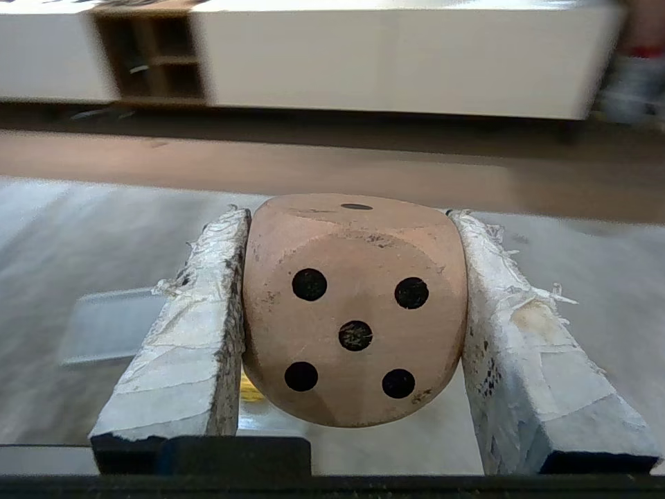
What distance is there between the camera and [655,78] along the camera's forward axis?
133.4 centimetres

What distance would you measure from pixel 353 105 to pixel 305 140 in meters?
0.20

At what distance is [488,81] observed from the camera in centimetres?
134.2

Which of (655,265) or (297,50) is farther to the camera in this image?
(297,50)

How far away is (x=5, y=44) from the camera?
1.49 meters

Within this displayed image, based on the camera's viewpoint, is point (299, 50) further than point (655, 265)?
Yes

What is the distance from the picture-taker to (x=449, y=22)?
1.25m

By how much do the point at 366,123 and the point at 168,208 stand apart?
778mm

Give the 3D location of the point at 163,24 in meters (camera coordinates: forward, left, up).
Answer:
(1.414, 0.548, 0.725)

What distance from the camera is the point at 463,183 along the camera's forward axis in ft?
4.37

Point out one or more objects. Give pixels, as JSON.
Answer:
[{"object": "beige die", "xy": [355, 312]}]

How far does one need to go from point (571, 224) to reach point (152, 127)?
56.37 inches

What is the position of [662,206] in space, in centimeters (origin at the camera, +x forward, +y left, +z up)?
(124.1, -88.2, 11.4)

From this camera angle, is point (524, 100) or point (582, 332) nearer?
point (582, 332)

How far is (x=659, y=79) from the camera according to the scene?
1339 millimetres

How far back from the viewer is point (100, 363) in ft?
2.82

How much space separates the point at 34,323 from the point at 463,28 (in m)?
1.31

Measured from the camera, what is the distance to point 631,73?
1.32 meters
